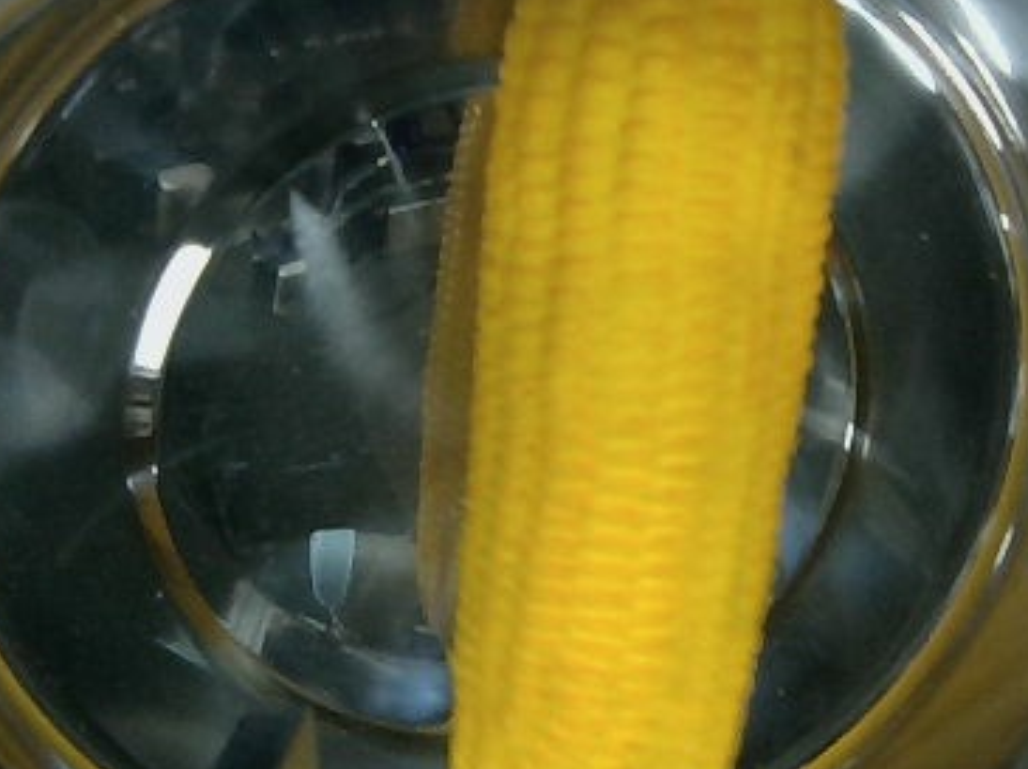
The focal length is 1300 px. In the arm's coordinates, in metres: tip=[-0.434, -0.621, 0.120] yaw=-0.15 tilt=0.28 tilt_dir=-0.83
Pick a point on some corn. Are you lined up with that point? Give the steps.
Corn: at (654, 223)
Going straight down, the gripper lands at: (673, 671)
Error right in the picture ≈ -0.002 m
Error up in the picture ≈ 0.061 m
Picture right, in the arm's axes = (cos(yaw), sin(yaw)) = (cos(-0.15), sin(-0.15)) = (0.989, -0.149)
Picture up, in the arm's axes = (-sin(yaw), cos(yaw)) = (0.149, 0.989)
Move = error right × picture right + error up × picture up = -0.002 × (0.989, -0.149) + 0.061 × (0.149, 0.989) = (0.007, 0.061) m
Goal = tip + move = (-0.434, -0.621) + (0.007, 0.061) = (-0.427, -0.560) m
Length of the move = √(0.007² + 0.061²) = 0.061 m
Lined up (within 0.02 m)? 0.061 ≥ 0.02, so no
